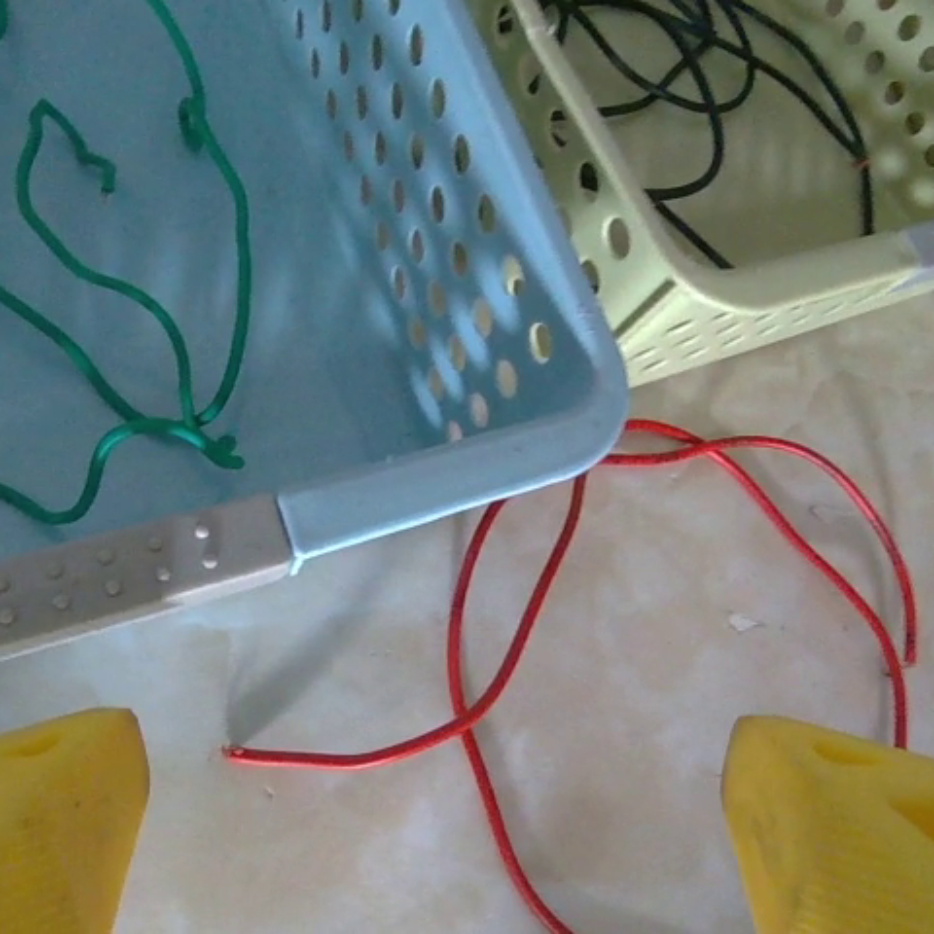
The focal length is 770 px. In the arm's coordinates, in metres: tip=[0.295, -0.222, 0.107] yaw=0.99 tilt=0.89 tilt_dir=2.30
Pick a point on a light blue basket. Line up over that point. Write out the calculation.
Light blue basket: at (434, 370)
Going straight down, the gripper lands at: (313, 769)
Gap right in the picture ≈ 0.020 m
Gap up in the picture ≈ 0.093 m
Picture right, in the arm's axes = (cos(yaw), sin(yaw)) = (cos(0.99), sin(0.99)) = (0.549, 0.836)
Picture up, in the arm's axes = (-sin(yaw), cos(yaw)) = (-0.836, 0.549)
Move = gap right × picture right + gap up × picture up = 0.020 × (0.549, 0.836) + 0.093 × (-0.836, 0.549) = (-0.067, 0.068) m
New position = tip + move = (0.295, -0.222) + (-0.067, 0.068) = (0.228, -0.154) m
Distance to move = √((-0.067)² + 0.068²) = 0.095 m
Lined up to begin with (within 0.02 m)? 0.095 ≥ 0.02, so no
